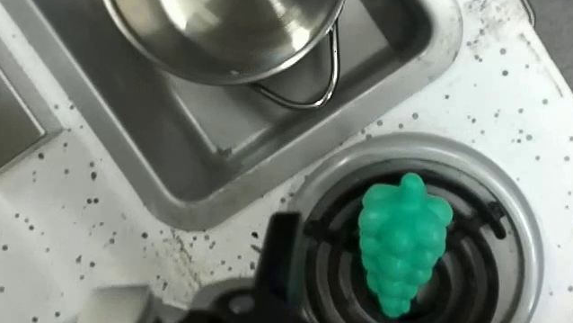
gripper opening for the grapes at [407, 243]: 37 millimetres.
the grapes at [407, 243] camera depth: 268 millimetres.
